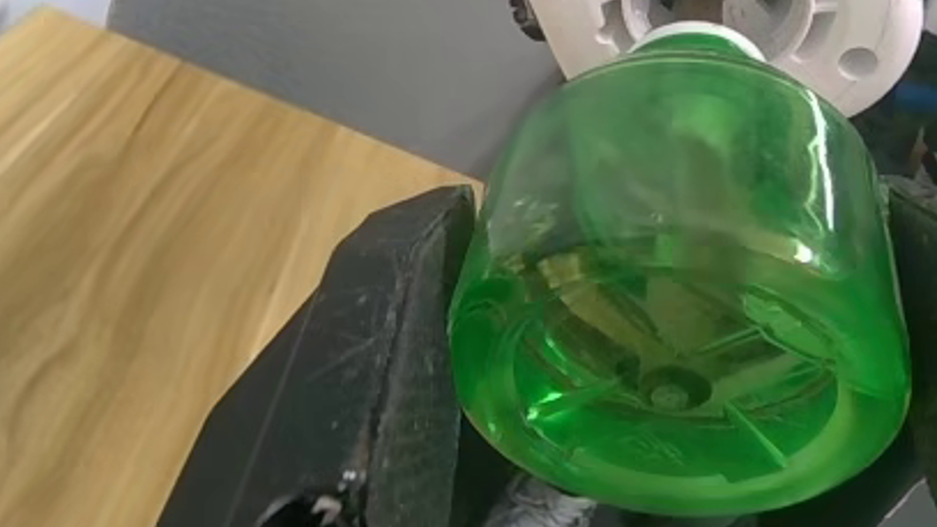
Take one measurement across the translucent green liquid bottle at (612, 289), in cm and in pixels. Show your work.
True size ≈ 4.1 cm
Edge pixels: (450, 316), (889, 245)
Apparent size = √((889 - 450)² + (316 - 245)²) = 445 px
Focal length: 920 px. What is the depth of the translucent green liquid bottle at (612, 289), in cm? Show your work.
Distance = focal length · true size / apparent size = 920 · 4.1 / 445 = 8.5 cm
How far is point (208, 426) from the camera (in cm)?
6.5
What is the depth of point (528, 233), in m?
0.08
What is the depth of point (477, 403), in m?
0.09
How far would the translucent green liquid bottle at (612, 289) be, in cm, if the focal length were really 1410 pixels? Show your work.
Distance = focal length · true size / apparent size = 1410 · 4.1 / 445 = 13.0 cm
